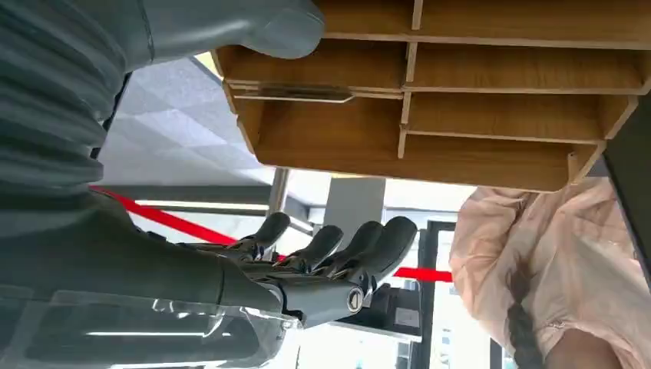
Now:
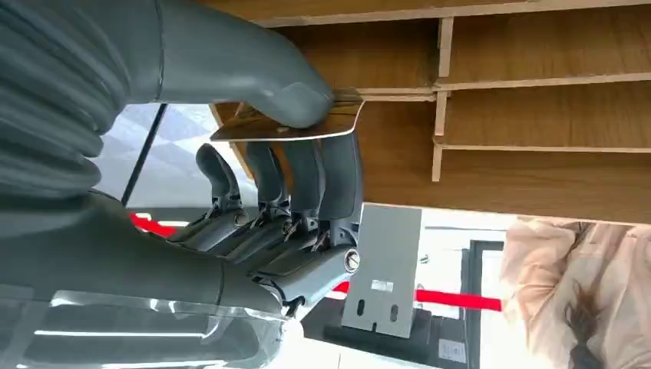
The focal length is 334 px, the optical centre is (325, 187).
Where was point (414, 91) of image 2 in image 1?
[388, 90]
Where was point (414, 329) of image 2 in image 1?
[374, 300]
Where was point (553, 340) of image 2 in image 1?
[494, 302]
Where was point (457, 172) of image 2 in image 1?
[416, 152]
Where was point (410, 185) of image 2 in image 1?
[381, 162]
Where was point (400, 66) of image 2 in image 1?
[378, 72]
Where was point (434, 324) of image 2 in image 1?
[393, 295]
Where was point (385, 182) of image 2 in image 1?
[362, 159]
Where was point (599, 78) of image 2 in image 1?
[510, 90]
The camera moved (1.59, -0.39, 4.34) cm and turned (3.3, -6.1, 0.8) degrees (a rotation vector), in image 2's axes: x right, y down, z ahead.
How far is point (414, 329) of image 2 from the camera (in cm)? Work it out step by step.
Match in image 1: (374, 300)
Lens distortion: small
Corrected for the turn = (374, 300) rotated by (-3.3, 6.1, -0.8) degrees = (414, 324)
Disparity in y = 324 - 329 = -5 px, too small to triangulate
Depth by eye ≈ 103.4 cm
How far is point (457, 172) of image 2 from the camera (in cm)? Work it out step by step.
Match in image 1: (416, 152)
Lens distortion: small
Corrected for the turn = (416, 152) rotated by (-3.3, 6.1, -0.8) degrees = (455, 169)
Disparity in y = 169 - 172 = -3 px, too small to triangulate
Depth by eye ≈ 15.5 cm
